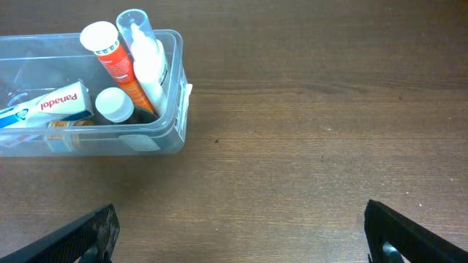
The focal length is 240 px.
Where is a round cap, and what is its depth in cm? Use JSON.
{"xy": [114, 104], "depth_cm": 22.4}
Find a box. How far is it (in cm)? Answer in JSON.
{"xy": [46, 61], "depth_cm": 32.1}
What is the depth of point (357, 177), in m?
0.30
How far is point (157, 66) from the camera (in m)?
0.26
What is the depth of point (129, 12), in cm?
22.8
